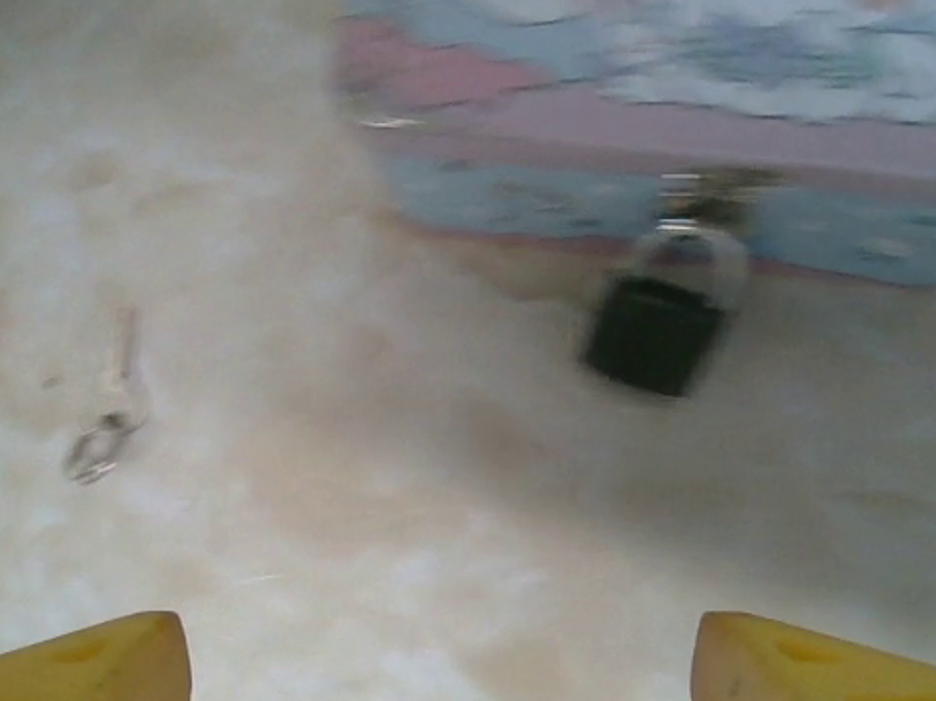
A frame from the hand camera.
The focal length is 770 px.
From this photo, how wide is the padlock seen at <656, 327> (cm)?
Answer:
Around 2.9 cm.
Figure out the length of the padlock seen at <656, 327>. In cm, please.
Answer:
Around 4.8 cm.
